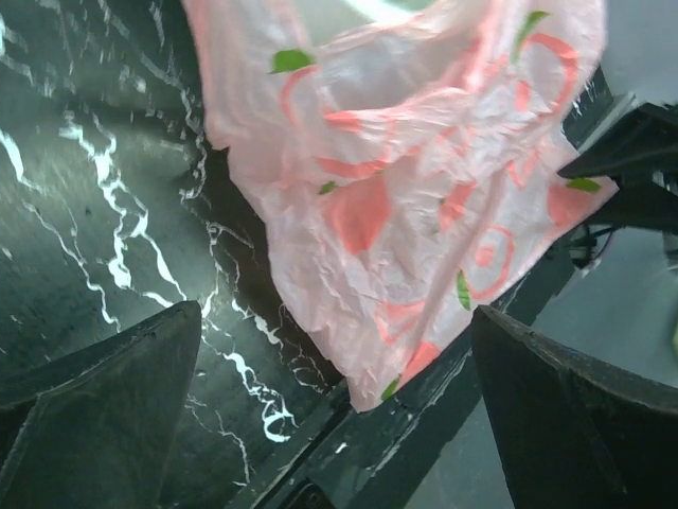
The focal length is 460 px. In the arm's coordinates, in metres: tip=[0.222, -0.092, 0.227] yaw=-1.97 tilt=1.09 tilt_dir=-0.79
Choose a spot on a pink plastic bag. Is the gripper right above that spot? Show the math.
Pink plastic bag: at (387, 127)
Going straight down, the gripper lands at: (158, 303)
Offset right in the picture ≈ 0.077 m
Offset up in the picture ≈ 0.096 m
Picture right, in the arm's axes = (cos(yaw), sin(yaw)) = (cos(-1.97), sin(-1.97)) = (-0.389, -0.921)
Picture up, in the arm's axes = (-sin(yaw), cos(yaw)) = (0.921, -0.389)
Move = offset right · picture right + offset up · picture up = 0.077 · (-0.389, -0.921) + 0.096 · (0.921, -0.389) = (0.058, -0.108) m
Goal = tip + move = (0.222, -0.092) + (0.058, -0.108) = (0.280, -0.200) m
Distance to move = √(0.058² + (-0.108)²) = 0.123 m
Lined up (within 0.02 m)? 0.123 ≥ 0.02, so no
